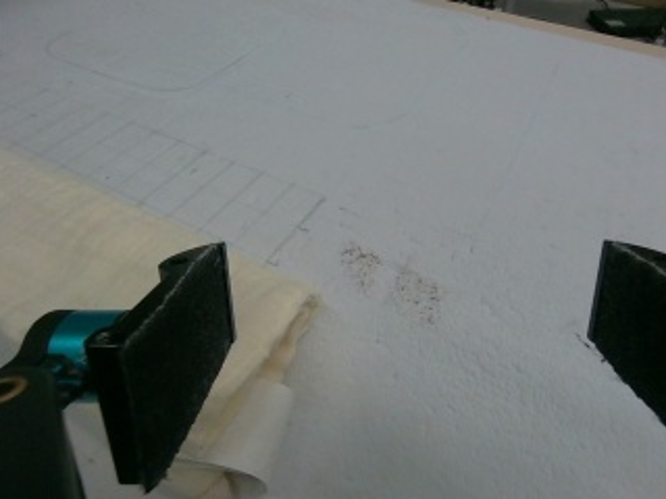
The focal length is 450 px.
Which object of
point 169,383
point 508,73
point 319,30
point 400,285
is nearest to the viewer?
point 169,383

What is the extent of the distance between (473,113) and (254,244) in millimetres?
163

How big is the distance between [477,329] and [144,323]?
5.43 inches

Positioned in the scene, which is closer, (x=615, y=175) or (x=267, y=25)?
(x=615, y=175)

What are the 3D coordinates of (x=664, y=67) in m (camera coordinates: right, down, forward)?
(0.244, -0.134, 0.313)

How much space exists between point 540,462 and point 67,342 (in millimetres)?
140

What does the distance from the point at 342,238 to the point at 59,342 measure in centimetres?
14.6

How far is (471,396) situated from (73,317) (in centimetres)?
12.9

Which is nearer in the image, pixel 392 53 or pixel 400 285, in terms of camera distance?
pixel 400 285

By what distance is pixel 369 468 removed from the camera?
0.14 m

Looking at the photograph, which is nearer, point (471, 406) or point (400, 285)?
point (471, 406)

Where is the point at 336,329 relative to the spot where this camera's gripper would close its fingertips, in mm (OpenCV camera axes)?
(-15, 25, 67)

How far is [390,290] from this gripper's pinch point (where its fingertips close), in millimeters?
80

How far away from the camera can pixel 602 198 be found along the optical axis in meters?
0.22

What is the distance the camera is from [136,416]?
66 mm

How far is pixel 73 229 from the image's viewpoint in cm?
19.8

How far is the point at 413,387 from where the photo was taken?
0.16m

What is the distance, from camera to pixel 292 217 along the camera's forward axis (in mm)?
221

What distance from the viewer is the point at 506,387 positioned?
15.9cm

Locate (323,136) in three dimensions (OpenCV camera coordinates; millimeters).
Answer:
(-5, -66, 265)

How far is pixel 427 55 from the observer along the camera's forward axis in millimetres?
330

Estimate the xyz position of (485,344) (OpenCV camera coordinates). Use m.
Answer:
(0.059, 0.037, 0.171)

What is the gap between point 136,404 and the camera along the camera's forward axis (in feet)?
0.22

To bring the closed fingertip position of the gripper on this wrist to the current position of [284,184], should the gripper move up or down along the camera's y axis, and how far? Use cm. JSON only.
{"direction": "up", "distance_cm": 4.0}

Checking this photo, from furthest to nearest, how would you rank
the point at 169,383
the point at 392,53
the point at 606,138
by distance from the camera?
the point at 392,53 > the point at 606,138 > the point at 169,383

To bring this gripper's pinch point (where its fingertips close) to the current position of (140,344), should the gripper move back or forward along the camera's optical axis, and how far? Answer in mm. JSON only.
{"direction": "back", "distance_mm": 44}

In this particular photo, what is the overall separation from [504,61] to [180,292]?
320mm
